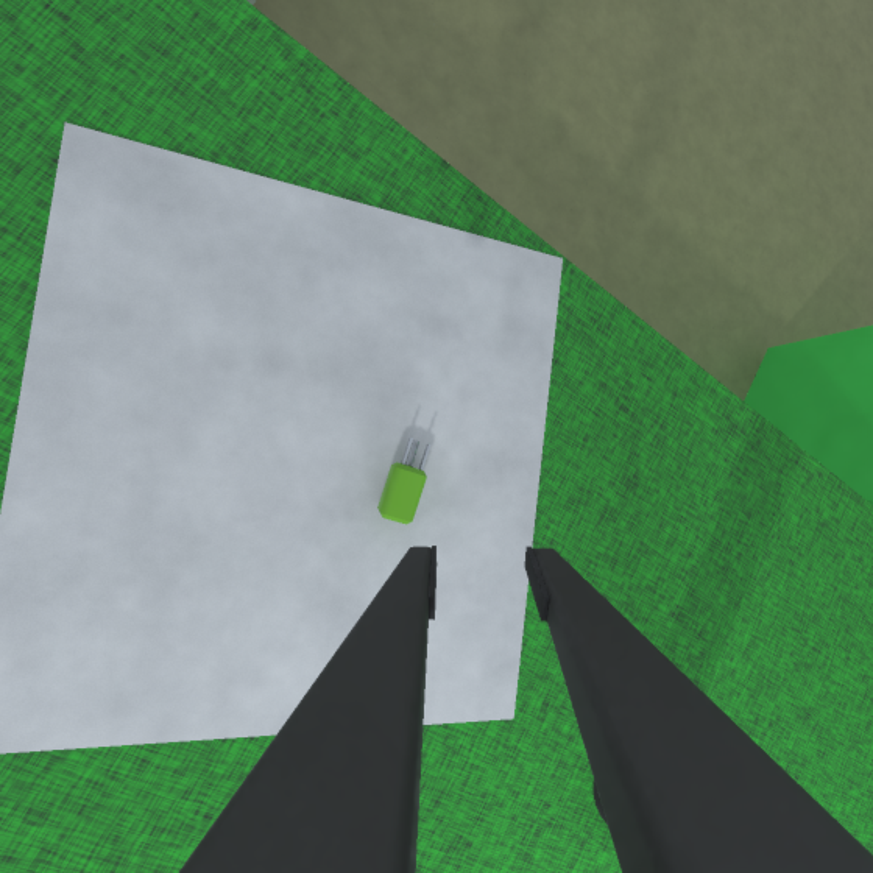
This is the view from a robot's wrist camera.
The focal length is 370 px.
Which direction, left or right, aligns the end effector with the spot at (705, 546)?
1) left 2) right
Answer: 2) right
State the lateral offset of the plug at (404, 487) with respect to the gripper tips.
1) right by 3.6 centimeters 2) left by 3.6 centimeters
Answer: 2) left by 3.6 centimeters
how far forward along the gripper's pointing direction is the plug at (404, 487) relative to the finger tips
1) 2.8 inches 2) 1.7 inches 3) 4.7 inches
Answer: 3) 4.7 inches
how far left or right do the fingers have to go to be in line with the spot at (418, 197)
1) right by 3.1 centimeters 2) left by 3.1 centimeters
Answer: 2) left by 3.1 centimeters
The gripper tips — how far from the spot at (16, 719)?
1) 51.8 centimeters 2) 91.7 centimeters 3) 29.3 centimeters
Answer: 3) 29.3 centimeters
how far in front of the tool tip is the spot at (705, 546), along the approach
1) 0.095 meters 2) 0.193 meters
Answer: 2) 0.193 meters
